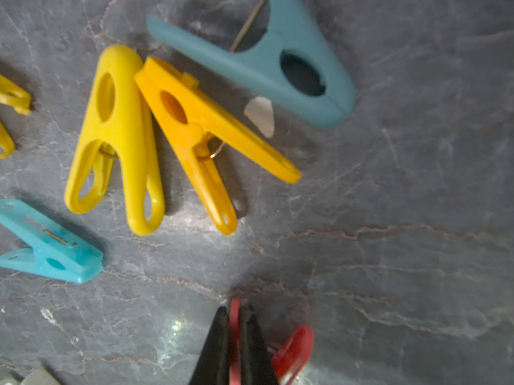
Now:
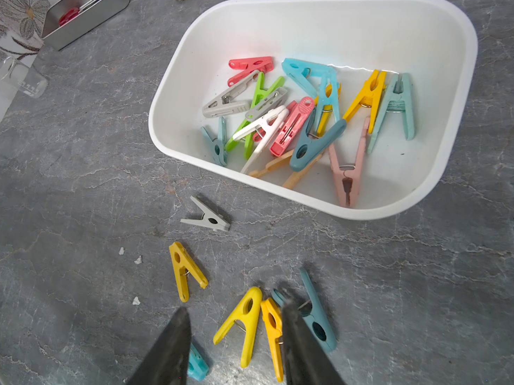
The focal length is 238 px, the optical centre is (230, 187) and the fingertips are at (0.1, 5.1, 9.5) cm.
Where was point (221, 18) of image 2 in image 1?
out of view
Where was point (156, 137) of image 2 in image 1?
out of view
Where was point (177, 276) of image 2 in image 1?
out of view
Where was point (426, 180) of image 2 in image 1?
out of view
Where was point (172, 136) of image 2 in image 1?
out of view
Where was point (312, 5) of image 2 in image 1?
out of view
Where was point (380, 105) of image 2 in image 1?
out of view
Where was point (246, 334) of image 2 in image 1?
[125, 166]
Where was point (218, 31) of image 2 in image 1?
out of view
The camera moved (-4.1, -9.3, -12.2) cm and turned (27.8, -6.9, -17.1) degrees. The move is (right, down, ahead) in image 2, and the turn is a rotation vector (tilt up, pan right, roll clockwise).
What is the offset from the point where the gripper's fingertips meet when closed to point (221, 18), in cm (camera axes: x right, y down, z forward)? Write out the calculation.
Match in image 1: out of view, so can't triangulate
Depth ≈ 25.1 cm
Right of the camera ≈ -0.9 cm
Down from the camera ≈ -16.7 cm
From the fingertips = (right, down, depth) - fingertips = (-0.9, -16.7, 25.1) - (0.1, 5.1, 9.5) = (-1.0, -21.8, 15.6) cm
Between the fingers? no
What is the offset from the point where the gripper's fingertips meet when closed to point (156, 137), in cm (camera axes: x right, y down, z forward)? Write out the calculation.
Match in image 1: out of view, so can't triangulate
Depth ≈ 23.2 cm
Right of the camera ≈ -7.3 cm
Down from the camera ≈ -4.6 cm
From the fingertips = (right, down, depth) - fingertips = (-7.3, -4.6, 23.2) - (0.1, 5.1, 9.5) = (-7.4, -9.7, 13.7) cm
Between the fingers? no
